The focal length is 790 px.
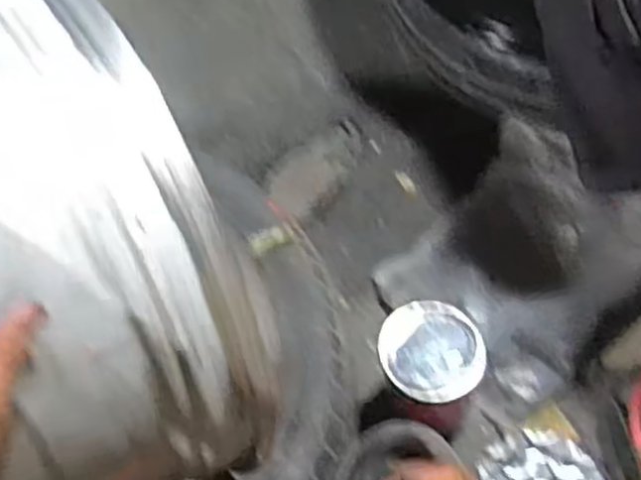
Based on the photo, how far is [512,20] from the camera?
91.2 centimetres

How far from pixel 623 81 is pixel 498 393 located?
348 millimetres

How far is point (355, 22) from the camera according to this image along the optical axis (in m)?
1.146

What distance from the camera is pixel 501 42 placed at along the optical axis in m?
0.932

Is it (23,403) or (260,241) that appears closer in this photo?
(23,403)

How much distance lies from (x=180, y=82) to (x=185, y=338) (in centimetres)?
66.9

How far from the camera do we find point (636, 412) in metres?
0.762

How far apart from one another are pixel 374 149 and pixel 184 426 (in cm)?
60.5

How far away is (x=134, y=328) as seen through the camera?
48.0 centimetres

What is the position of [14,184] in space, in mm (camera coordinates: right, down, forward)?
(-169, -28, 458)

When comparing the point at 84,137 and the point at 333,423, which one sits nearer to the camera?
the point at 84,137

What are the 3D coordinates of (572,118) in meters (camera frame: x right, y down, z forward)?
(0.249, -0.117, 0.789)

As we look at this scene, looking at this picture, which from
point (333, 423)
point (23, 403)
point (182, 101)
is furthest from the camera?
point (182, 101)

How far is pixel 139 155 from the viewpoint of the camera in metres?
0.476

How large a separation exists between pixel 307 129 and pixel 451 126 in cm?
19.1

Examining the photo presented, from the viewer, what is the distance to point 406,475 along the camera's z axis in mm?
630

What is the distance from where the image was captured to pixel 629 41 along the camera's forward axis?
2.081 feet

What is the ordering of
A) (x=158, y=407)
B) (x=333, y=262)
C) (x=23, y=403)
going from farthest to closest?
1. (x=333, y=262)
2. (x=158, y=407)
3. (x=23, y=403)

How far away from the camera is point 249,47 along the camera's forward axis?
3.739 feet

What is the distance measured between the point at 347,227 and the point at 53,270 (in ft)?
1.869

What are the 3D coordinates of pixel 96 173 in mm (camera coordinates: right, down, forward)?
(-127, -36, 468)

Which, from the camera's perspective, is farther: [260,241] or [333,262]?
[333,262]

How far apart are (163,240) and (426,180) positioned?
1.957 ft
